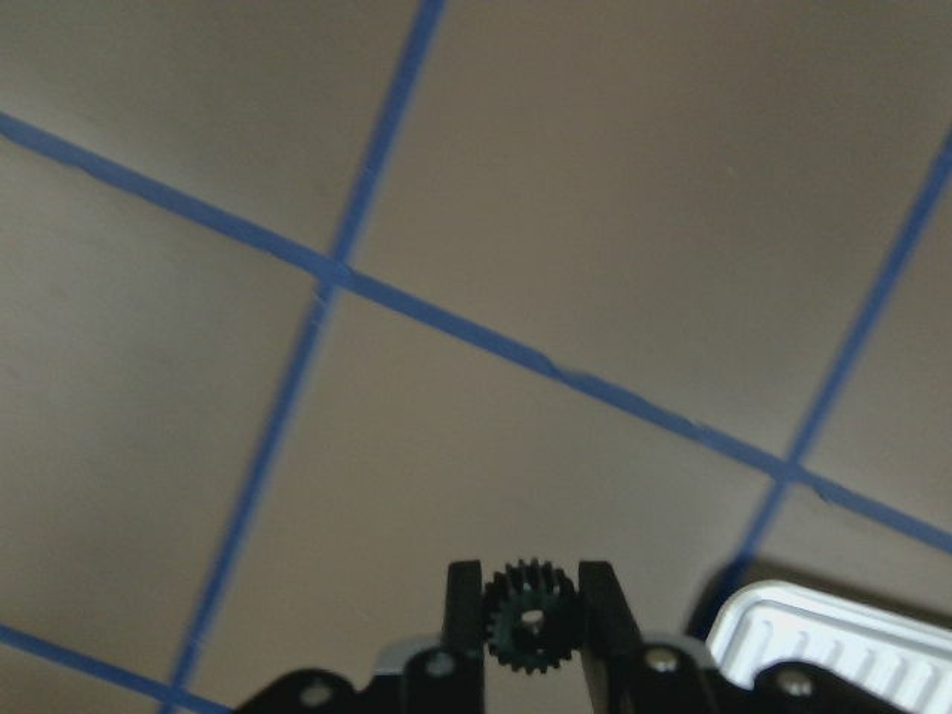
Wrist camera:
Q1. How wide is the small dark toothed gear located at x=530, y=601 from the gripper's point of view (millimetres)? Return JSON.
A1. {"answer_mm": 18}

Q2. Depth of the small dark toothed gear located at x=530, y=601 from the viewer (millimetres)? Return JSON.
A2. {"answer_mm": 136}

